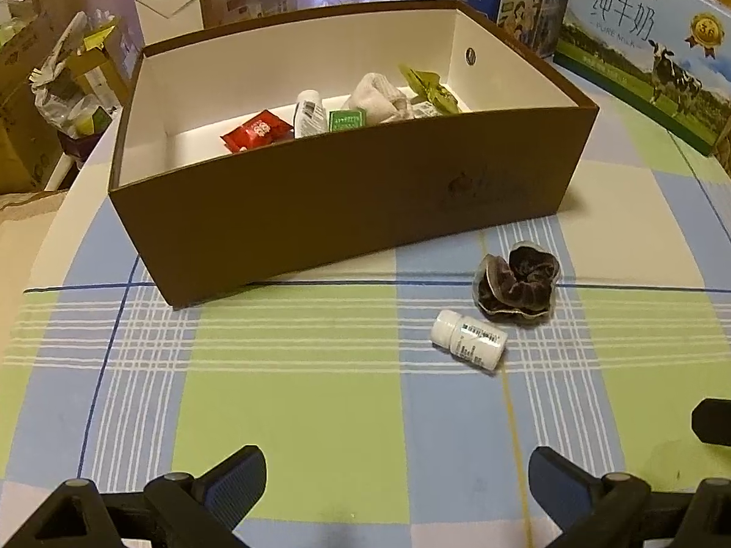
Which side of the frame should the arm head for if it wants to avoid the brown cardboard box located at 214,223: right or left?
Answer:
right
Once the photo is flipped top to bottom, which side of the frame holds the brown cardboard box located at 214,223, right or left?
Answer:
left
